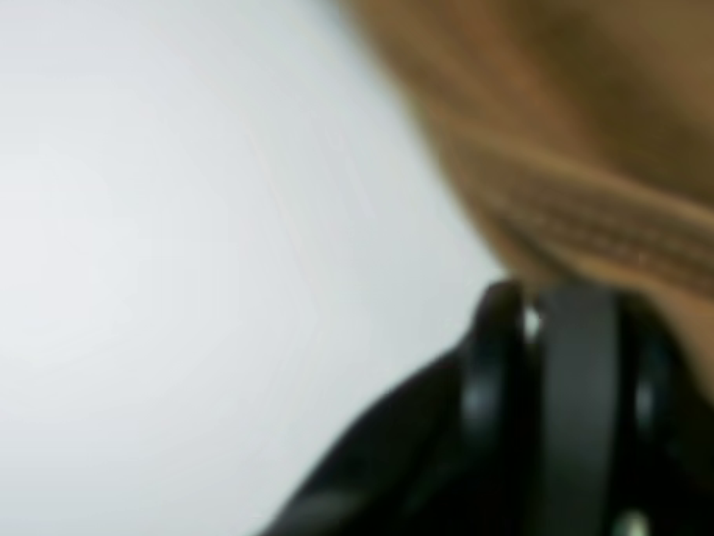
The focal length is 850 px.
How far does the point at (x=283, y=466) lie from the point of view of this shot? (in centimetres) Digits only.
13.2
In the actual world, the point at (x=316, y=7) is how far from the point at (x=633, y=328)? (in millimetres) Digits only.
73
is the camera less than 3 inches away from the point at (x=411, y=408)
Nope.
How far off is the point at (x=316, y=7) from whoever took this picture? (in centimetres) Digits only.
14.0
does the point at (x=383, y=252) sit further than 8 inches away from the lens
Nope.
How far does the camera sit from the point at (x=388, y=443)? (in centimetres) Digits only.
9.1
